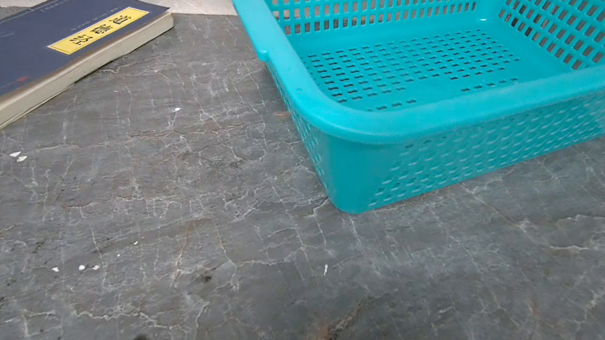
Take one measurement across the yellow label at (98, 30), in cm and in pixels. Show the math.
Real size ≈ 8.7 cm
Edges: (57, 51), (140, 10)
Size in the image = √((140 - 57)² + (51 - 10)²) = 93 px
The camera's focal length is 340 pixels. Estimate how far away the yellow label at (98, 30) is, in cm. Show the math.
Distance from the camera = focal length · real size / size in the image = 340 · 8.7 / 93 = 31.8 cm
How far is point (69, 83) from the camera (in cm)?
28.4
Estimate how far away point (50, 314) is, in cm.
17.3
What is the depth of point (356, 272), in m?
0.199
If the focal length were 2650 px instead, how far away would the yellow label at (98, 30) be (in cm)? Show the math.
Distance from the camera = focal length · real size / size in the image = 2650 · 8.7 / 93 = 247.9 cm
